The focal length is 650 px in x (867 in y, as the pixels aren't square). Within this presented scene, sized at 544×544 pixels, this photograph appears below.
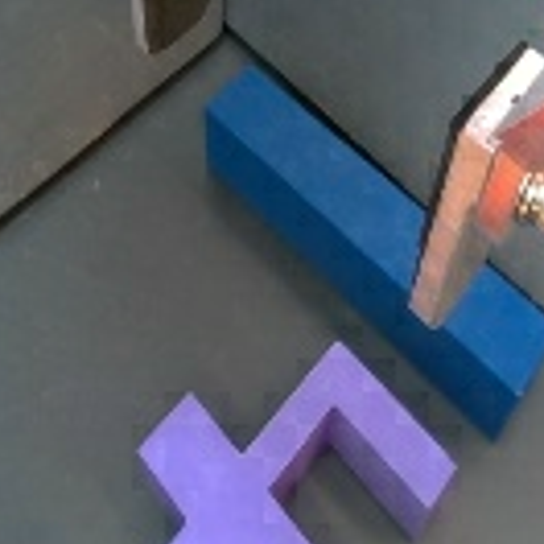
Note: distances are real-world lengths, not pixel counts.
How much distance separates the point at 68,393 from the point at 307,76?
0.20 meters

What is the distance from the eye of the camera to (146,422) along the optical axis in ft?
1.03

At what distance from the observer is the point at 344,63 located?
0.40 metres

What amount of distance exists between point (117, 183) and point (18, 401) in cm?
11.5

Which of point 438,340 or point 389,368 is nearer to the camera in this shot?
point 438,340

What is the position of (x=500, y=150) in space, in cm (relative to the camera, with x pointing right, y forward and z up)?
(4.0, 11.4, 1.6)

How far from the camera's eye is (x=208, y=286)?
0.35 m

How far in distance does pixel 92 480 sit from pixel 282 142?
162 millimetres

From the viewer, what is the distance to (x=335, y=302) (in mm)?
349

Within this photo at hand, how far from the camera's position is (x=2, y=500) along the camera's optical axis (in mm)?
294

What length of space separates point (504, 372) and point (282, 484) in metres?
0.10

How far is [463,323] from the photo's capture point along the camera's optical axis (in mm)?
301

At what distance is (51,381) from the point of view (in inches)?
12.69

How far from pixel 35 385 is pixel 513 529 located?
0.769 ft

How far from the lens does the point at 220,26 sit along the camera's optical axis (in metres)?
0.43

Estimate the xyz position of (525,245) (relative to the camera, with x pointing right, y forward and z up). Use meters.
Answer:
(0.133, 0.343, 0.011)

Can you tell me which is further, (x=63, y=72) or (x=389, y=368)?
(x=63, y=72)

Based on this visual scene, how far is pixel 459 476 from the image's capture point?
1.005 feet

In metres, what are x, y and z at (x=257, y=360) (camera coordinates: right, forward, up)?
(-0.008, 0.331, -0.034)

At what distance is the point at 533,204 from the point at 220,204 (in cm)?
26.9

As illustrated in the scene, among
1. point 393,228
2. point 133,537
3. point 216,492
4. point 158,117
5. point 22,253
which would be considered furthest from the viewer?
point 158,117

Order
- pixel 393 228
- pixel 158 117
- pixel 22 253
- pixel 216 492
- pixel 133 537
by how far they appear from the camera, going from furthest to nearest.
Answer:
pixel 158 117, pixel 22 253, pixel 393 228, pixel 133 537, pixel 216 492

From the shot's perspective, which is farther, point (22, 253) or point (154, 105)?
point (154, 105)
